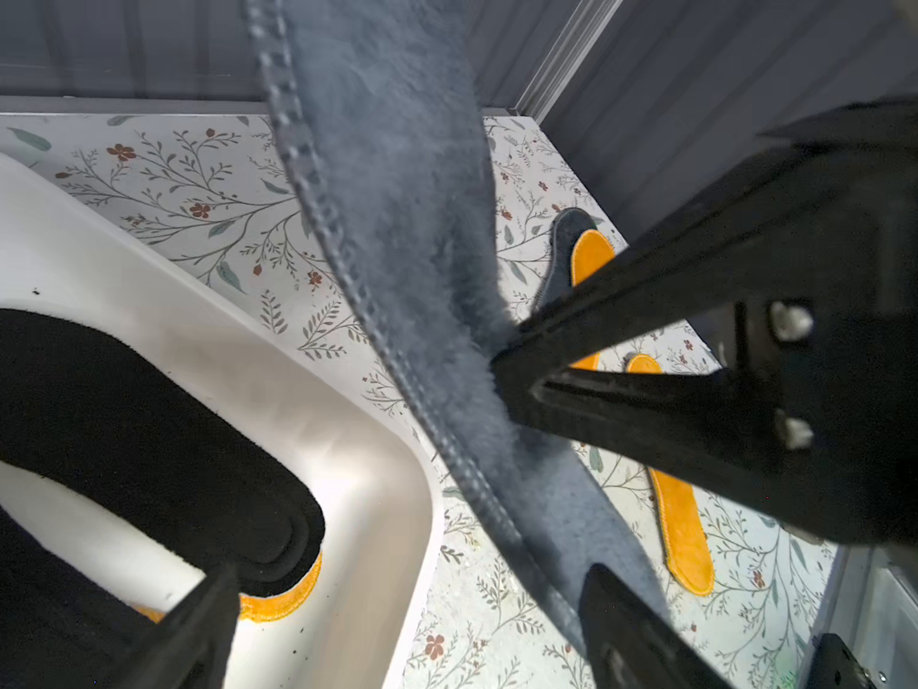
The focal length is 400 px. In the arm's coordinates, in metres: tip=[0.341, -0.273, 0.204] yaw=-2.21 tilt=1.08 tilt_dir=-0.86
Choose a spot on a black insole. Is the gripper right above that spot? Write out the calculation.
Black insole: pixel (39, 386)
Going straight down, the gripper lands at: (291, 614)
Error right in the image ≈ -0.153 m
Error up in the image ≈ 0.099 m
Image right, in the arm's axes = (cos(yaw), sin(yaw)) = (cos(-2.21), sin(-2.21)) = (-0.597, -0.803)
Image up, in the arm's axes = (-sin(yaw), cos(yaw)) = (0.803, -0.597)
Move = error right · image right + error up · image up = -0.153 · (-0.597, -0.803) + 0.099 · (0.803, -0.597) = (0.171, 0.064) m
Goal = tip + move = (0.341, -0.273) + (0.171, 0.064) = (0.512, -0.209) m
Length of the move = √(0.171² + 0.064²) = 0.183 m
Lined up (within 0.02 m)? 0.183 ≥ 0.02, so no
